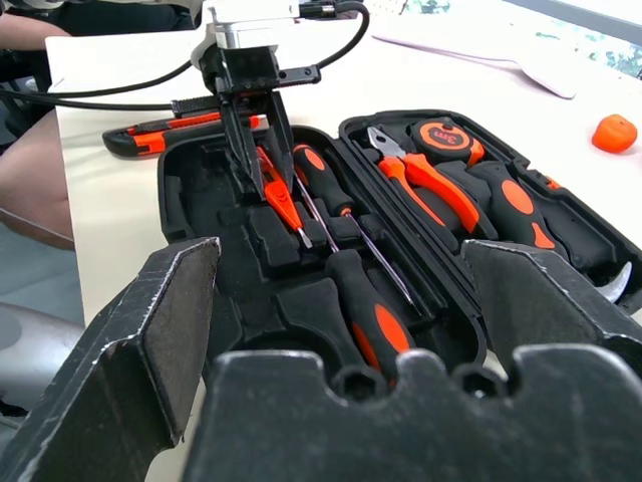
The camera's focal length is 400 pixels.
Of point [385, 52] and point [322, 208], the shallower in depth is point [322, 208].
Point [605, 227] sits 278 mm from the camera.
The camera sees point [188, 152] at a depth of 300 mm.
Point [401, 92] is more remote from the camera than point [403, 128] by 116 mm.
